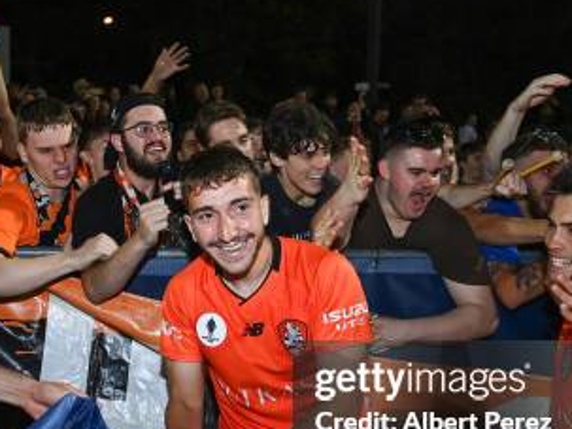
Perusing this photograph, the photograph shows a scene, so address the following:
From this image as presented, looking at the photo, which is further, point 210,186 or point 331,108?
point 331,108

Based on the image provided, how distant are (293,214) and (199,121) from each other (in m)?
1.50

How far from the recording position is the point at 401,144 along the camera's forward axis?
20.4 feet

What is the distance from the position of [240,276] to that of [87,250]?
103 centimetres

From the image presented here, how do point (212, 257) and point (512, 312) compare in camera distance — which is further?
point (512, 312)

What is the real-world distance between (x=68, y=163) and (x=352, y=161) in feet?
6.34

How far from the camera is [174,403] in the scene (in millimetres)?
4671

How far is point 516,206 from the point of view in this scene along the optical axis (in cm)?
904

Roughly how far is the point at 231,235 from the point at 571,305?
131cm

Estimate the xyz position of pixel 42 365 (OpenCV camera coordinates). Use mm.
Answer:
(-1104, 685, 5396)

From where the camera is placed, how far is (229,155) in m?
4.64

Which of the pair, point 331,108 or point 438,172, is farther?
point 331,108

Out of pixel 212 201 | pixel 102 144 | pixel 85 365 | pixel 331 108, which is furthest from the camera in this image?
pixel 331 108

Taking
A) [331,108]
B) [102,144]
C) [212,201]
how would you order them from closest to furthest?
[212,201], [102,144], [331,108]

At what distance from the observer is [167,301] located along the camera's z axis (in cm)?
474

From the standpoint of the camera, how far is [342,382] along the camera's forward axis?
4.57 meters

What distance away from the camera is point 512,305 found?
579 centimetres

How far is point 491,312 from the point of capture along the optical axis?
5.56 m

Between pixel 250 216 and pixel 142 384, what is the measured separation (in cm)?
129

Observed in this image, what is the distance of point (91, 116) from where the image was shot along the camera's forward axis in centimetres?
1227

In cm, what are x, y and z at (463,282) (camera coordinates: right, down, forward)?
(80, 31, 555)

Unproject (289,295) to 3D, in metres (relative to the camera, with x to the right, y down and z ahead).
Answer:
(0.01, 0.31, 4.62)

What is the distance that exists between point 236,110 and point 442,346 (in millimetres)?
2621
